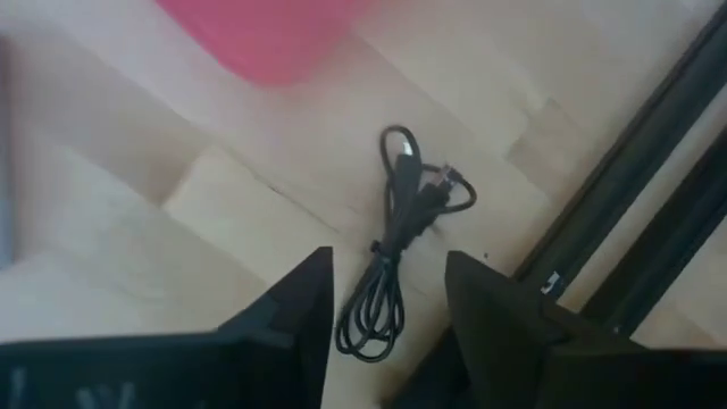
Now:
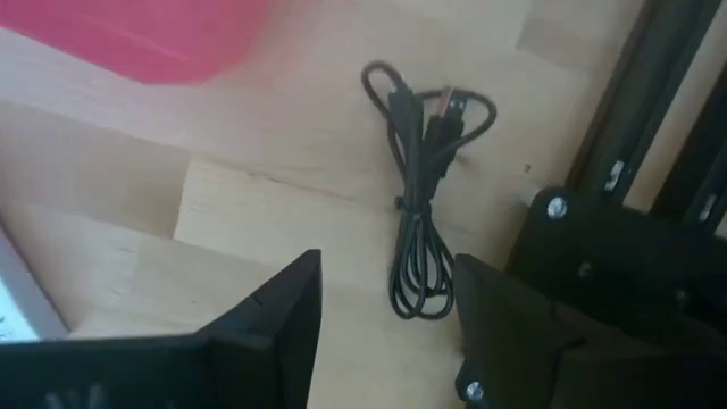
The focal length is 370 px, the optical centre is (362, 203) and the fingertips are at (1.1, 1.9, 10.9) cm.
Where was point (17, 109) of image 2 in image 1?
[75, 46]
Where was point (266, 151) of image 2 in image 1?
[278, 163]
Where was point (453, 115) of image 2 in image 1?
[444, 188]
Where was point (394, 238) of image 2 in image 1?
[359, 276]
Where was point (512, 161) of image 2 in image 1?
[475, 245]
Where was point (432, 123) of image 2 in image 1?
[426, 187]
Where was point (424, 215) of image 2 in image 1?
[393, 261]
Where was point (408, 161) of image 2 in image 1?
[396, 212]
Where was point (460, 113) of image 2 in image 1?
[449, 189]
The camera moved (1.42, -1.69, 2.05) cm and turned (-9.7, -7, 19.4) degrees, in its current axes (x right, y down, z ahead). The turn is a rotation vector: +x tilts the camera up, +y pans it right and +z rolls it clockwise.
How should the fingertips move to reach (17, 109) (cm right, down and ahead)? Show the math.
In image 1: (75, 46)
Lens distortion: small
Without the rotation = (75, 46) rotated by (9.7, 7, -19.4) degrees = (82, 84)
Disparity in x = 82 - 17 = 65 px
Pixels from centre = 82 - 362 = -280 px
Depth = (focal length * move right - pixels from centre * move ahead) / disparity = (370 * 1.42 - (-280) * 2.05) / 65 = (525.4 - (-574)) / 65 = 1099.4 / 65 = 16.9 cm
Right of the camera = (x - centre x) * depth / focal length = (17 - 362) * 16.9 / 370 = -15.8 cm
Down from the camera = (y - centre y) * depth / focal length = (109 - 203) * 16.9 / 370 = -4.3 cm
Offset = (right, down, depth) - fingertips = (-15.8, -4.3, 16.9) - (1.1, 1.9, 10.9) = (-16.9, -6.2, 6.0) cm
Between the fingers? no
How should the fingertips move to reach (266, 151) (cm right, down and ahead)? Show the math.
In image 1: (278, 163)
Lens distortion: small
Without the rotation = (278, 163) rotated by (9.7, 7, -19.4) degrees = (303, 124)
Disparity in x = 303 - 266 = 37 px
Pixels from centre = 303 - 362 = -59 px
Depth = (focal length * move right - pixels from centre * move ahead) / disparity = (370 * 1.42 - (-59) * 2.05) / 37 = (525.4 - (-120.95)) / 37 = 646.35 / 37 = 17.5 cm
Right of the camera = (x - centre x) * depth / focal length = (266 - 362) * 17.5 / 370 = -4.5 cm
Down from the camera = (y - centre y) * depth / focal length = (151 - 203) * 17.5 / 370 = -2.5 cm
Offset = (right, down, depth) - fingertips = (-4.5, -2.5, 17.5) - (1.1, 1.9, 10.9) = (-5.6, -4.4, 6.6) cm
Between the fingers? no
